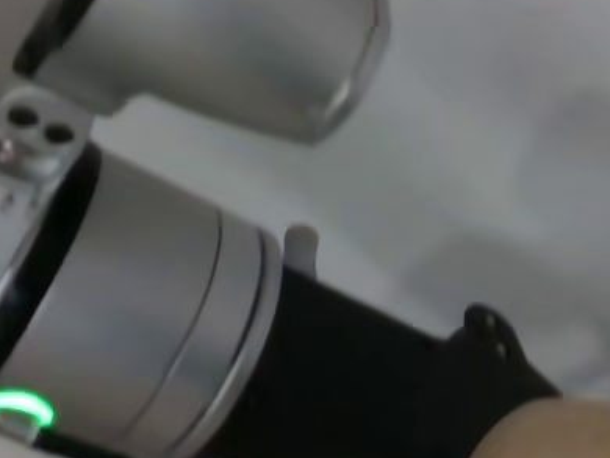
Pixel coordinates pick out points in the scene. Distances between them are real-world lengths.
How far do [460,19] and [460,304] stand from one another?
15.3 cm

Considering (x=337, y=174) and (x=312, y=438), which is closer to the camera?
(x=312, y=438)

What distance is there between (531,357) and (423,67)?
16.6cm

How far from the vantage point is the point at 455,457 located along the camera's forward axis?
224 millimetres

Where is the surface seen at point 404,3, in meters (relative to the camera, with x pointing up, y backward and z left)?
(0.120, -0.498, -0.053)

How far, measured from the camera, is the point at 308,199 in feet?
1.581

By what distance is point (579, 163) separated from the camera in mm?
402

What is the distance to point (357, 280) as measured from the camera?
0.445m

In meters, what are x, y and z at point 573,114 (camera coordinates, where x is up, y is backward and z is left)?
(0.051, -0.413, -0.119)

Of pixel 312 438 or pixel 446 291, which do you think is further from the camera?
pixel 446 291

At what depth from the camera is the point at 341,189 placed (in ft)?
1.549

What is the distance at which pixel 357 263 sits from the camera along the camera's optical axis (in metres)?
0.449

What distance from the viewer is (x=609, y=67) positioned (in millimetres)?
412

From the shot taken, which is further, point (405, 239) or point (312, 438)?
point (405, 239)

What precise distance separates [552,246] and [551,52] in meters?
0.098

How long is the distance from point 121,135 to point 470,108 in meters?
0.239

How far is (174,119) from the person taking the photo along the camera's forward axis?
1.866ft

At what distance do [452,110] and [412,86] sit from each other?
3.1 centimetres

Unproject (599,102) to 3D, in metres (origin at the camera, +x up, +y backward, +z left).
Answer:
(0.056, -0.408, -0.129)

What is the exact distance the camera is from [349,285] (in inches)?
17.61

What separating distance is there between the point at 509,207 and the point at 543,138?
0.116 feet
